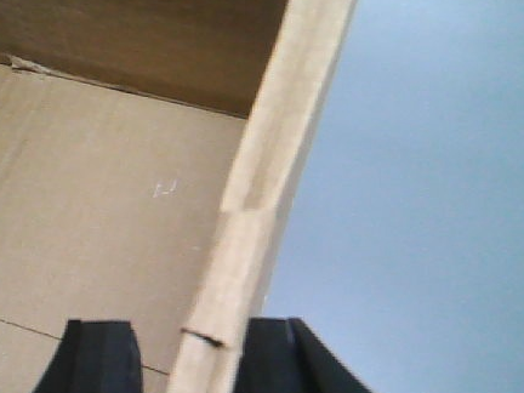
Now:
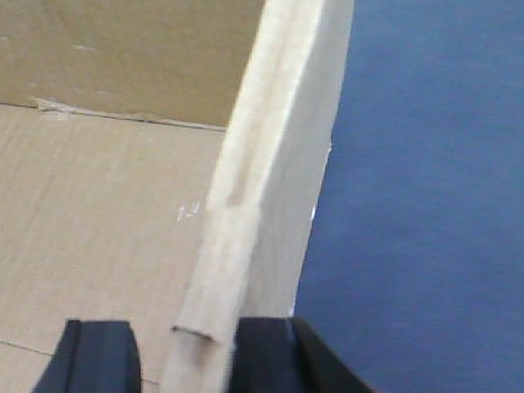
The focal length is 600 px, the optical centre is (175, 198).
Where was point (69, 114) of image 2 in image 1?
[45, 76]
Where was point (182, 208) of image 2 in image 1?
[159, 184]
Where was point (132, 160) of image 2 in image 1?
[112, 134]
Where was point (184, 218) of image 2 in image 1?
[161, 196]
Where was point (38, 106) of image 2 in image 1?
[11, 63]
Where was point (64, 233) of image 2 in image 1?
[36, 206]
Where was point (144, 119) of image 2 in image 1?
[127, 92]
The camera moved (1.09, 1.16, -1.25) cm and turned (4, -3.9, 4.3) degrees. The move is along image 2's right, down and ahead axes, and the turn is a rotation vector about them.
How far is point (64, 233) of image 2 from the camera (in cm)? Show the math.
Match in image 1: (36, 206)
Lens distortion: small
Corrected for the turn = (36, 206) rotated by (-4, 3.9, -4.3) degrees = (80, 256)
Shift in y = 256 - 233 = 23 px
Pixels from centre = 256 - 198 = 58 px
Depth = (focal length × move down - pixels from centre × move ahead) / shift = (600 × 1.16 - 58 × (-1.25)) / 23 = (696 - (-72.5)) / 23 = 768.5 / 23 = 33.4 cm
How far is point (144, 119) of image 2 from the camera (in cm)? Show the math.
Match in image 1: (127, 92)
Lens distortion: small
Corrected for the turn = (127, 92) rotated by (-4, 3.9, -4.3) degrees = (162, 137)
Shift in x = 162 - 144 = 18 px
Pixels from centre = 162 - 175 = -13 px
Depth = (focal length × move right - pixels from centre × move ahead) / shift = (600 × 1.09 - (-13) × (-1.25)) / 18 = (654 - 16.25) / 18 = 637.75 / 18 = 35.4 cm
